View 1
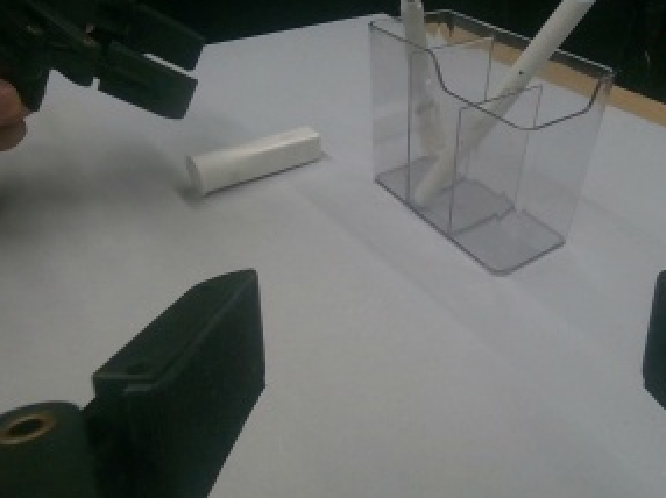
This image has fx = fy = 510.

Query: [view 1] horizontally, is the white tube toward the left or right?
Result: left
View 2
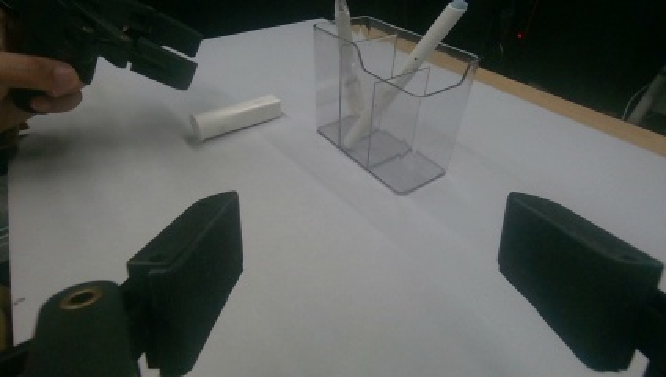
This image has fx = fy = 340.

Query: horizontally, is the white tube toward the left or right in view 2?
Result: left
